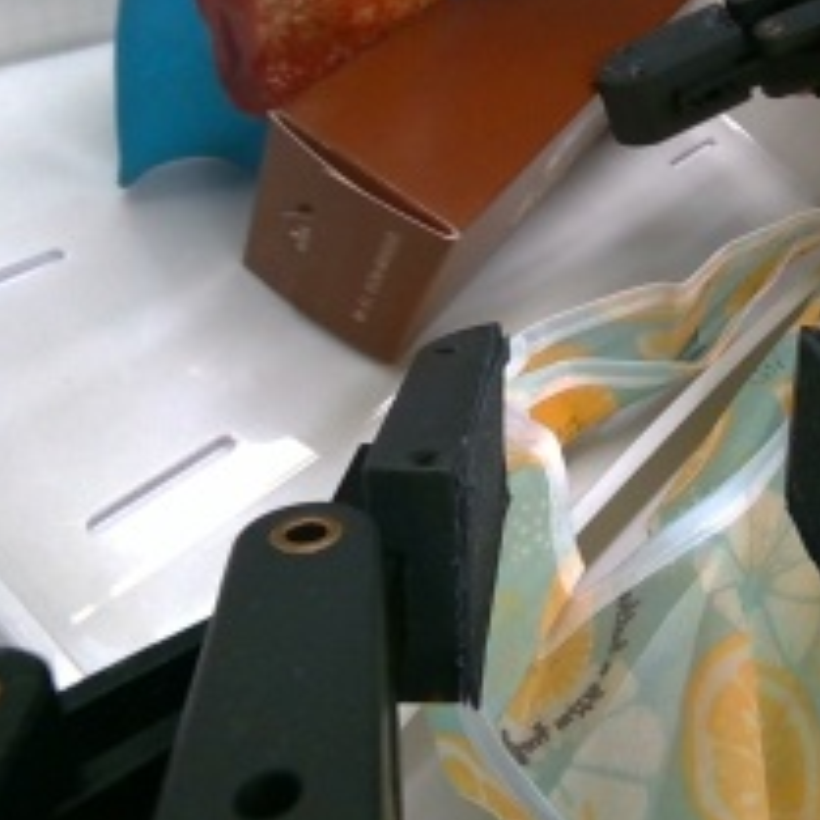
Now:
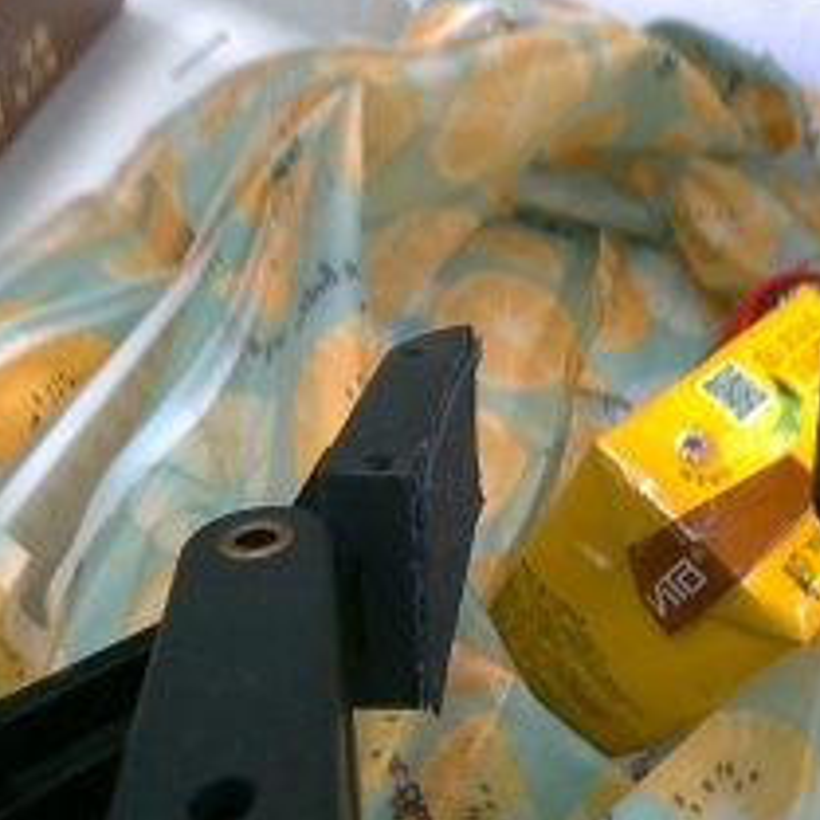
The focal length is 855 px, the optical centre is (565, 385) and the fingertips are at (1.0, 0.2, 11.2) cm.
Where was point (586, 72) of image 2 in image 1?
out of view
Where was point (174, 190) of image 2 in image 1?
[719, 294]
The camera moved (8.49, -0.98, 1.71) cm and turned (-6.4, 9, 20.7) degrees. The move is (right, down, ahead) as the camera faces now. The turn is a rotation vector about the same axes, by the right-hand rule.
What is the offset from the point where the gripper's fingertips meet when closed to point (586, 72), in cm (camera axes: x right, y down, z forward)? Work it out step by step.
Match in image 1: out of view, so can't triangulate
Depth ≈ 22.2 cm
Right of the camera = (x − centre x) × depth ÷ focal length = (586 − 565) × 22.2 ÷ 855 = 0.5 cm
Down from the camera = (y − centre y) × depth ÷ focal length = (72 − 385) × 22.2 ÷ 855 = -8.1 cm
From the fingertips = (right, down, depth) − fingertips = (0.5, -8.1, 22.2) − (1.0, 0.2, 11.2) = (-0.5, -8.3, 11.0) cm
Would closing now pinch that exact spot? no
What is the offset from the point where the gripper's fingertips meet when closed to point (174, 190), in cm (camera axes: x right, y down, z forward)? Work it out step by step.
Match in image 1: (719, 294)
Lens distortion: small
With the camera's turn undone = (719, 294) rotated by (6.4, -9, -20.7) degrees = (528, 174)
Disparity in x = 528 − 174 = 354 px
Pixels from centre = 528 − 565 = -37 px
Depth = (focal length × move right − pixels from centre × move ahead) ÷ disparity = (855 × 8.49 − (-37) × 1.71) ÷ 354 = (7258.95 − (-63.27)) ÷ 354 = 7322.22 ÷ 354 = 20.7 cm
Right of the camera = (x − centre x) × depth ÷ focal length = (174 − 565) × 20.7 ÷ 855 = -9.5 cm
Down from the camera = (y − centre y) × depth ÷ focal length = (190 − 385) × 20.7 ÷ 855 = -4.7 cm
From the fingertips = (right, down, depth) − fingertips = (-9.5, -4.7, 20.7) − (1.0, 0.2, 11.2) = (-10.5, -4.9, 9.5) cm
Would closing now pinch that exact spot? no
